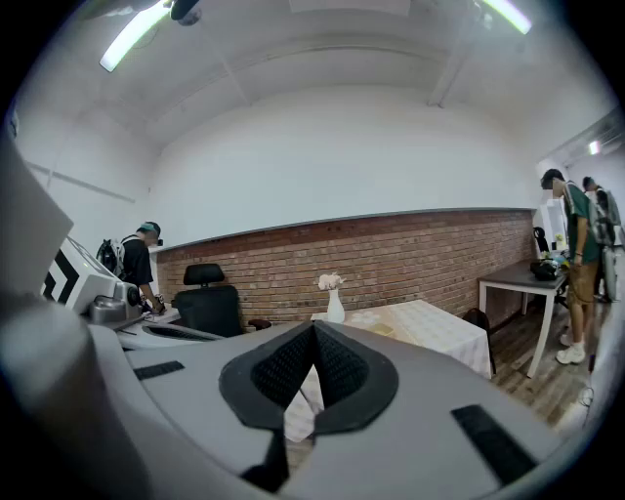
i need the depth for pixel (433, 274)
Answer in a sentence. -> Its depth is about 1.1 m.
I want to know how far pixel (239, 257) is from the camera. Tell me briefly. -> Roughly 1.3 m.
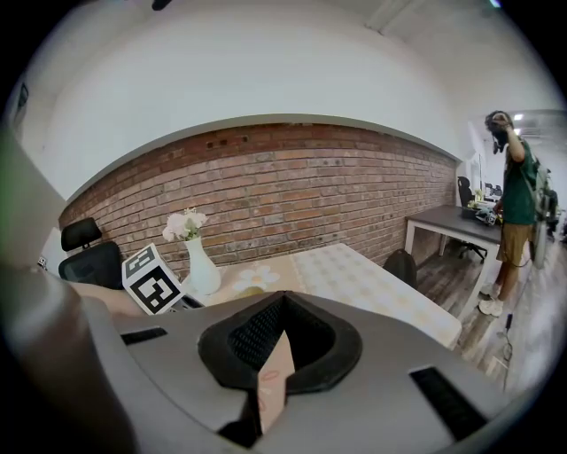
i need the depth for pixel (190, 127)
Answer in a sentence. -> Its depth is about 0.5 m.
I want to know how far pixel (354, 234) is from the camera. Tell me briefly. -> Roughly 0.9 m.
